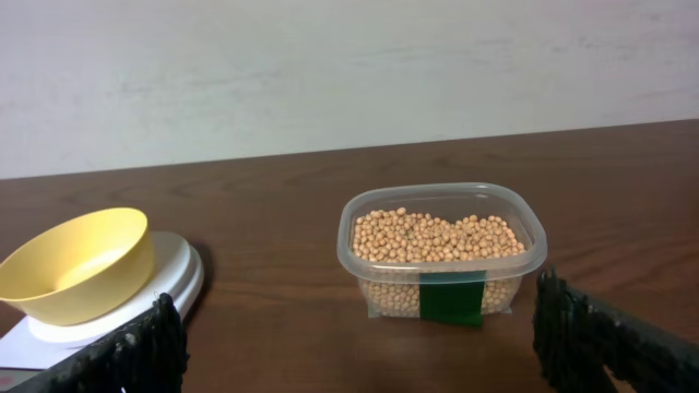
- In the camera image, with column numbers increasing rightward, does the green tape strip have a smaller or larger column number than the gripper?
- larger
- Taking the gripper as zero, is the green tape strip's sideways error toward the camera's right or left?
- right
